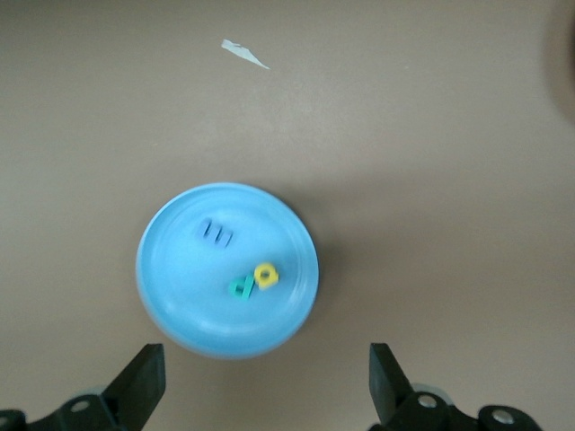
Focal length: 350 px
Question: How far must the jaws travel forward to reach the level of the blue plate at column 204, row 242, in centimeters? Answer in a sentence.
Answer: To be level with the blue plate at column 204, row 242, the gripper must still advance 23.2 centimeters.

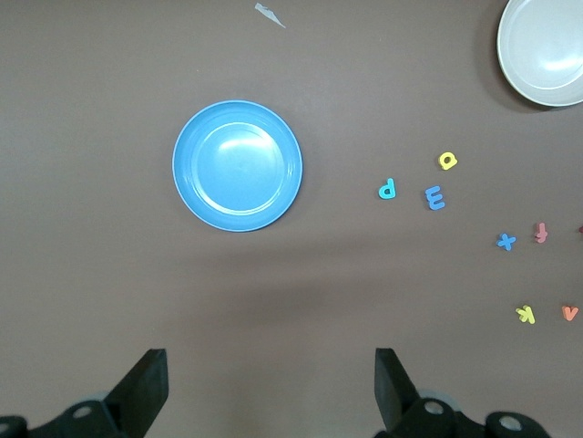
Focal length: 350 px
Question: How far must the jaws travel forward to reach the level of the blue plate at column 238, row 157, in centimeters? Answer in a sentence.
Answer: To be level with the blue plate at column 238, row 157, the gripper must still advance 40.3 centimeters.

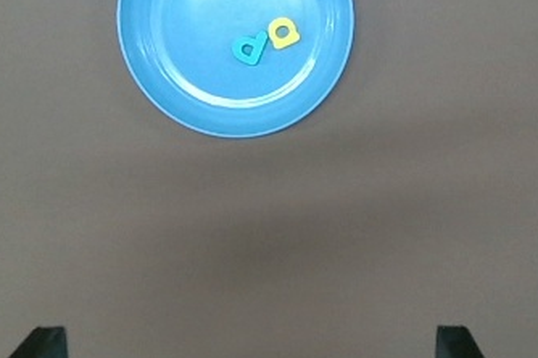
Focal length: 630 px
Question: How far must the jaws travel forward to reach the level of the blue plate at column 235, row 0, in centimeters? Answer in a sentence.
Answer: To be level with the blue plate at column 235, row 0, the gripper must still advance 38.7 centimeters.

